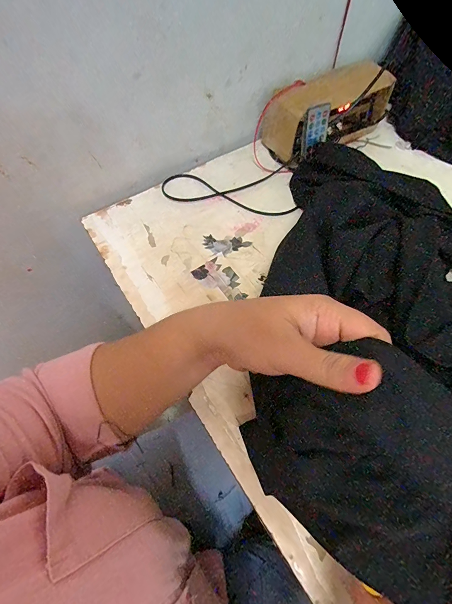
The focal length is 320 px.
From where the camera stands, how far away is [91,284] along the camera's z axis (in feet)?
1.79

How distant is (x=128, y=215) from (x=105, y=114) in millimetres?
122

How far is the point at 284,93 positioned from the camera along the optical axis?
443mm

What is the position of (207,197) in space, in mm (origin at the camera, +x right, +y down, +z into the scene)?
(-27, -150, 456)

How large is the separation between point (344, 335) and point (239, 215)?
0.962 ft

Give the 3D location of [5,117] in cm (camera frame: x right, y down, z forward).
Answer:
(-21.1, -17.5, 30.3)

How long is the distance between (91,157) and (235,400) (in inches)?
13.62

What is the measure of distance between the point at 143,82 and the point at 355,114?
0.31 meters

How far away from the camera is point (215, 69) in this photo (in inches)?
16.20

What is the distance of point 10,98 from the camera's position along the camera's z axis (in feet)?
0.94

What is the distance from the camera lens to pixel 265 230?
428mm

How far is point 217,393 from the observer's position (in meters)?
0.33

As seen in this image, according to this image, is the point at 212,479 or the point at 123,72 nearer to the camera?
the point at 123,72

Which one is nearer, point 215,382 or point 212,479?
point 215,382

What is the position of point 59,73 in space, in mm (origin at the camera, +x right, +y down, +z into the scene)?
(-160, -219, 305)

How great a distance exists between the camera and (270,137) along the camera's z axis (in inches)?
18.96

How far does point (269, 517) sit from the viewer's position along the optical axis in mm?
276

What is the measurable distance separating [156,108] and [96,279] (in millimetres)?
285

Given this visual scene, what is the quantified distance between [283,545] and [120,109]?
480 mm

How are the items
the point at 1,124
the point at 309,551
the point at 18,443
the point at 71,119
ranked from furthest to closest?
the point at 71,119 > the point at 1,124 > the point at 309,551 > the point at 18,443

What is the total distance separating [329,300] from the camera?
0.664 feet

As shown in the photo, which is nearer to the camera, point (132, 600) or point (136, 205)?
point (132, 600)

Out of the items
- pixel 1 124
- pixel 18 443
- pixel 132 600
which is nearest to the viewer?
pixel 132 600
